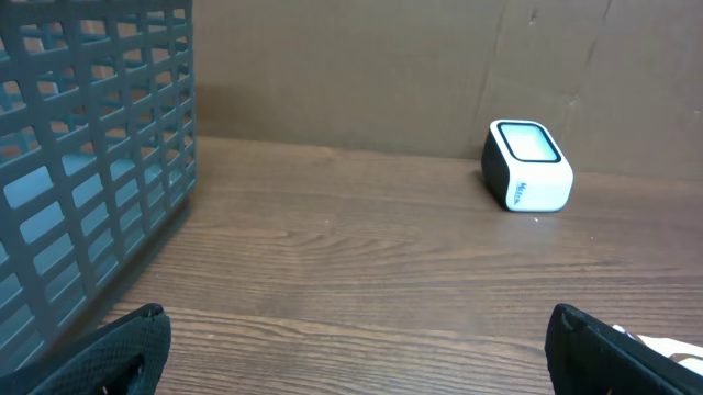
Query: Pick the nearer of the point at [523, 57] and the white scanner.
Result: the white scanner
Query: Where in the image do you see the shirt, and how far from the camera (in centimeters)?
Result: No shirt in view, so I can't say.
